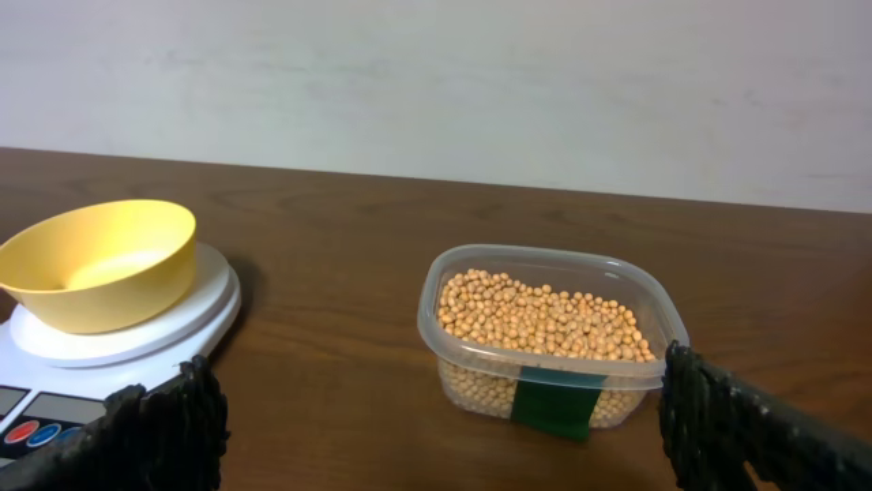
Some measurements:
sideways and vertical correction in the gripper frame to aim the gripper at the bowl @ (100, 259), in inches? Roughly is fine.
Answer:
Left: 10 in and down: 3 in
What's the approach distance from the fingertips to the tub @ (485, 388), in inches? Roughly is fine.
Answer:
5 in
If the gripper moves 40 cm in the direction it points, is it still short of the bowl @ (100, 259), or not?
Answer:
No
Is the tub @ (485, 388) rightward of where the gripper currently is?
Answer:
Yes
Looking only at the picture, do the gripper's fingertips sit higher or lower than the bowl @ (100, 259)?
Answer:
Lower
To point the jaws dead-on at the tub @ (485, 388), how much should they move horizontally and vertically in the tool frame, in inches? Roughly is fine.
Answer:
Right: 1 in and down: 5 in
